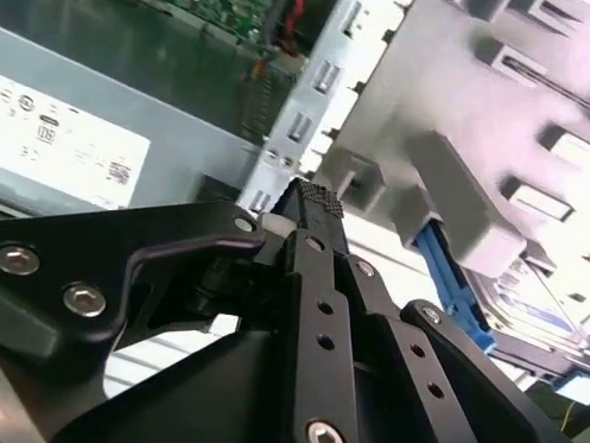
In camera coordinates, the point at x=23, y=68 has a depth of 188mm.
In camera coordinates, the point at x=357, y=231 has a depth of 415mm.
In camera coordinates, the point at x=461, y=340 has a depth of 111mm.
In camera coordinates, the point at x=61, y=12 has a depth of 224mm.
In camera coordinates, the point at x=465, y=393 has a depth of 101mm.
